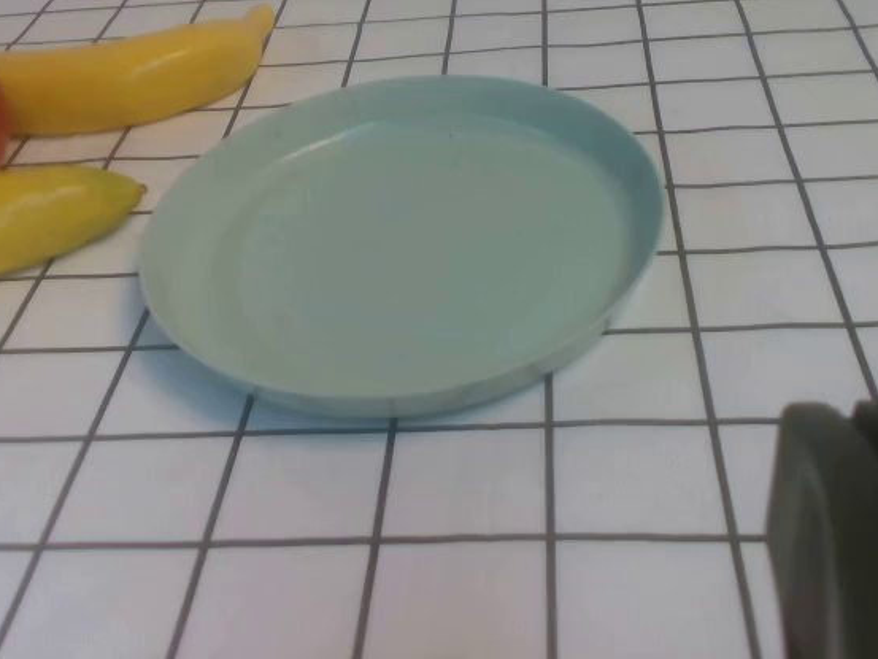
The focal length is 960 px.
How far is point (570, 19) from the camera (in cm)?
51.1
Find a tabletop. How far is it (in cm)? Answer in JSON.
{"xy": [774, 88], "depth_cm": 43.9}
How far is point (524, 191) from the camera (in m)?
0.39
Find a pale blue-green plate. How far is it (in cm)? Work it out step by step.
Location: (400, 237)
Opposite edges: (140, 246), (658, 246)
Size in the image = 658 - 140 = 518 px
Real size ≈ 18.8 cm
Depth = focal length × real size / size in the image = 960 × 18.8 / 518 = 34.8 cm
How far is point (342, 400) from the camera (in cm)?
29.3
